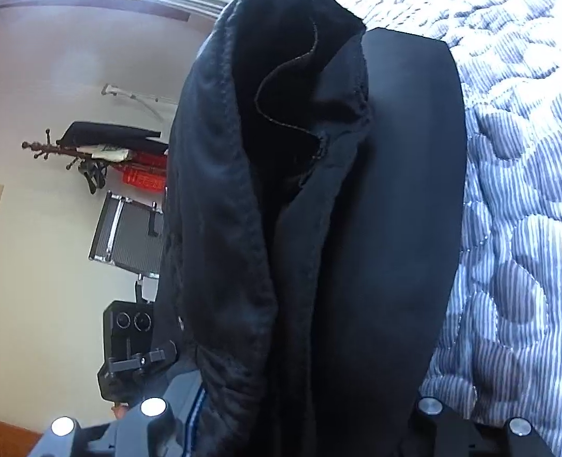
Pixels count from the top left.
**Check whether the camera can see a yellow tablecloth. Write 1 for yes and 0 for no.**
0

